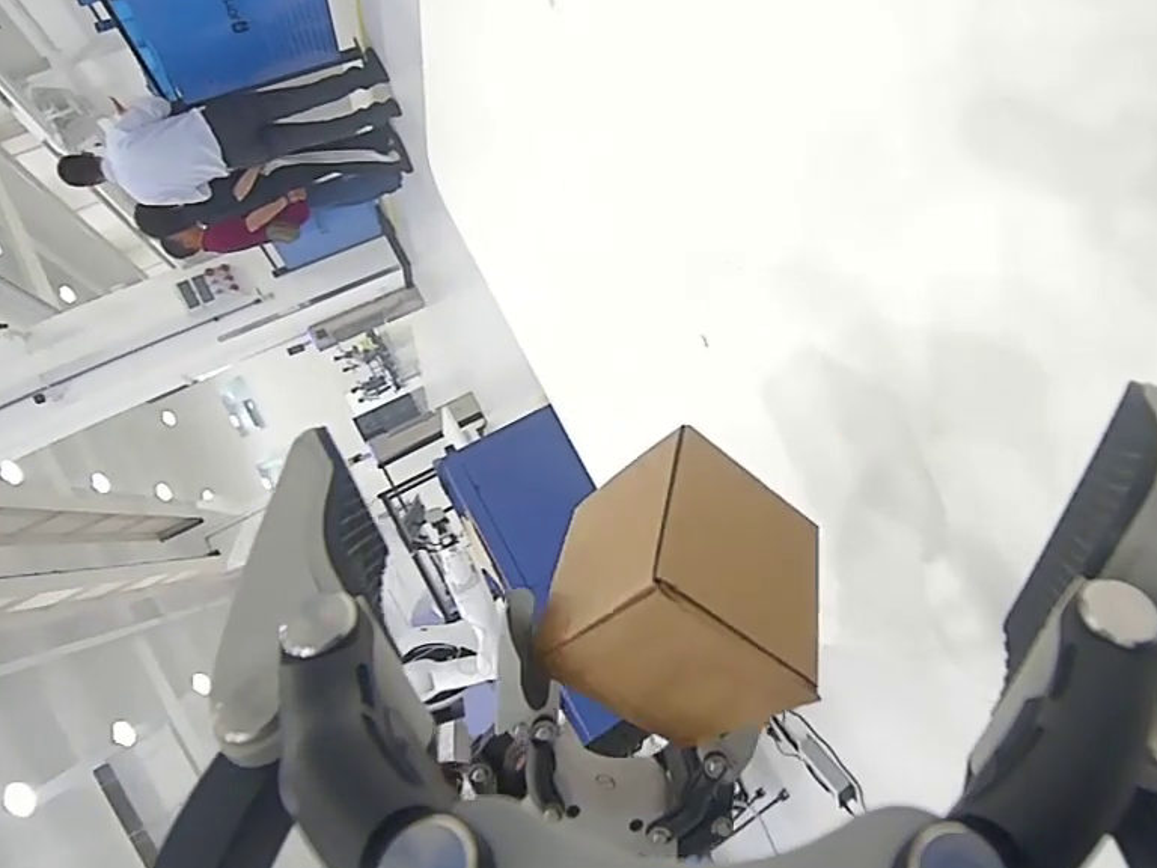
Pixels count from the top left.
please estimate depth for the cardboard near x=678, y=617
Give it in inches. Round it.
Approx. 10 in
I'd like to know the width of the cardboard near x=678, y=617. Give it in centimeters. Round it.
Approx. 12 cm
